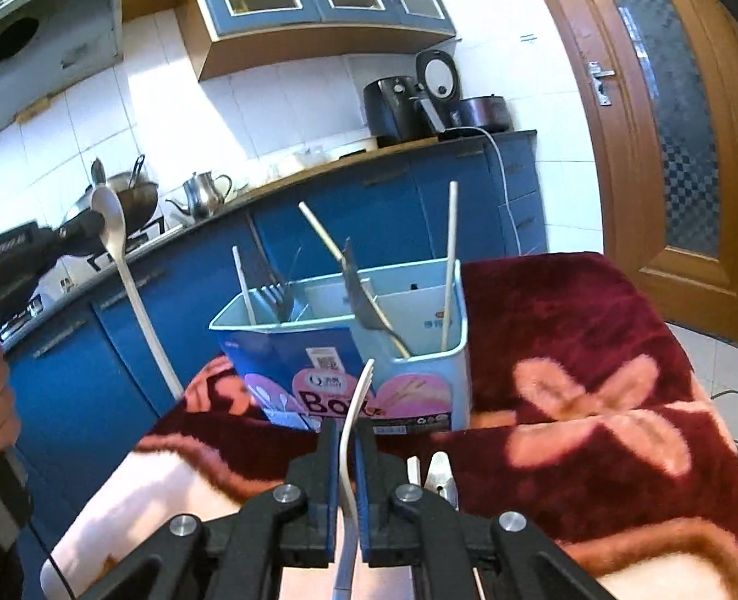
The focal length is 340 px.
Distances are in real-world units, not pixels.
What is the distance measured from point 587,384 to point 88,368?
0.797 metres

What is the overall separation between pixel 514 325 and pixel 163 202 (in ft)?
3.619

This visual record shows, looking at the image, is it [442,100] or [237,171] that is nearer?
[237,171]

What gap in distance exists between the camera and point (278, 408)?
26.6 centimetres

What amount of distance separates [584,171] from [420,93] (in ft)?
2.370

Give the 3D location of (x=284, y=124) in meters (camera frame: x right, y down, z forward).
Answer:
(-0.307, -0.686, 1.147)

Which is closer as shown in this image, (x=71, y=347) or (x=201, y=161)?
(x=71, y=347)

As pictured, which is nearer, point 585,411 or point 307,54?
point 585,411

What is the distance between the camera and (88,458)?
49.5 cm

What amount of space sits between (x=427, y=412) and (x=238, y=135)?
1189 millimetres

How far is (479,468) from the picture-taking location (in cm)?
18.9

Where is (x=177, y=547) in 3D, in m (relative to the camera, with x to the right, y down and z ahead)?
(-0.039, 0.050, 0.047)

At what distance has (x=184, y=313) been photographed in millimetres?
614

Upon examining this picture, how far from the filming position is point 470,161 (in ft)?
3.356

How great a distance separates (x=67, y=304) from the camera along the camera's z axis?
0.458 m

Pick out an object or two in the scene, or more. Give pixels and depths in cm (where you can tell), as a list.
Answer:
- white utensil (345,466)
- divided holder (342,355): 20.2 cm

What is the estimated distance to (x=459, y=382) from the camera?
0.700 feet

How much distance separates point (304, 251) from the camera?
75.2cm
